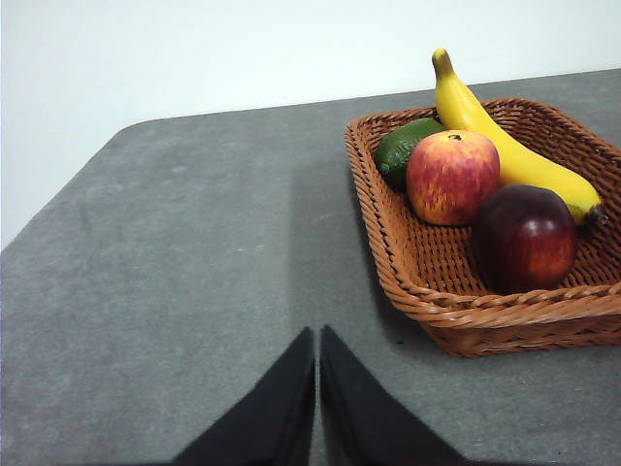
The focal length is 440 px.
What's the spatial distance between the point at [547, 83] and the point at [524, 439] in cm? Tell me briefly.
60.9 centimetres
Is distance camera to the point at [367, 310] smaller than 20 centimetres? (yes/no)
No
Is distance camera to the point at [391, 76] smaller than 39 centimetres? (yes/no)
No
